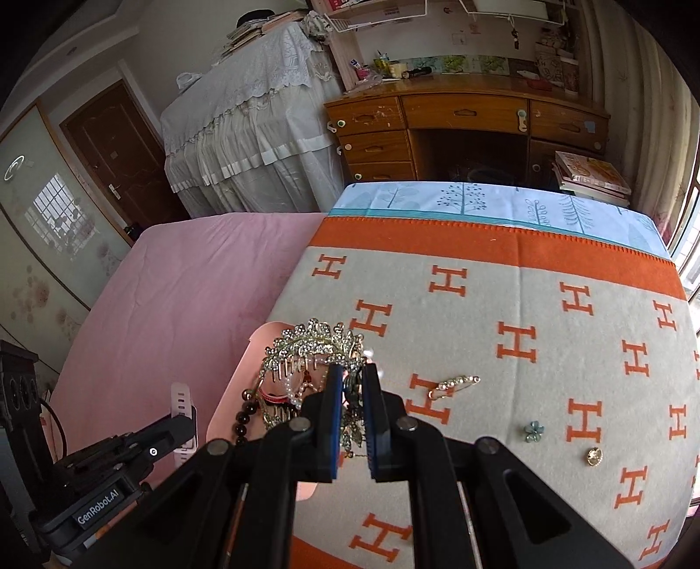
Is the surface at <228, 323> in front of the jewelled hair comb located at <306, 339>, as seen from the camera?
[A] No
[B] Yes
A

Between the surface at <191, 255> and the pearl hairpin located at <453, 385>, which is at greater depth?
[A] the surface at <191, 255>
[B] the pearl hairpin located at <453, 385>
A

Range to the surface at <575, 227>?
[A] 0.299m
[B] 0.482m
A

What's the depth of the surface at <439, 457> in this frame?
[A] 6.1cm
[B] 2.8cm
A

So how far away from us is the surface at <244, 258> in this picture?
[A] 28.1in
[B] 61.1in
A

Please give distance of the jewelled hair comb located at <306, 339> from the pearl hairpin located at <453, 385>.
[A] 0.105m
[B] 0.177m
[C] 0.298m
B

